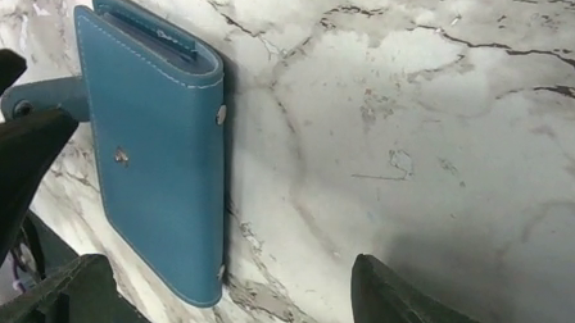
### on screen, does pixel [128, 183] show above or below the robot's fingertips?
Above.

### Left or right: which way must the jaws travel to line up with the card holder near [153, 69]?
Left.

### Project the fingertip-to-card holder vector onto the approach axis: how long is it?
Approximately 5.8 centimetres.

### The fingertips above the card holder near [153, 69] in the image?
No.

